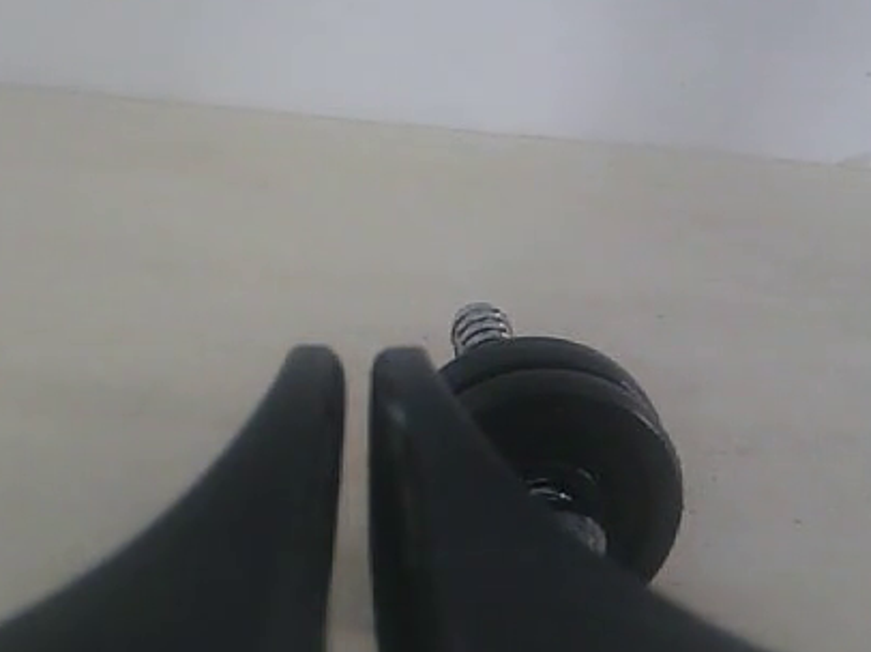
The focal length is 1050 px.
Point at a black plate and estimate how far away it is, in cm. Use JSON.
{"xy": [545, 350], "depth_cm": 29.9}
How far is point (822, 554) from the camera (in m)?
0.356
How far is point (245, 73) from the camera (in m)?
0.656
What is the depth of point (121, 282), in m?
0.478
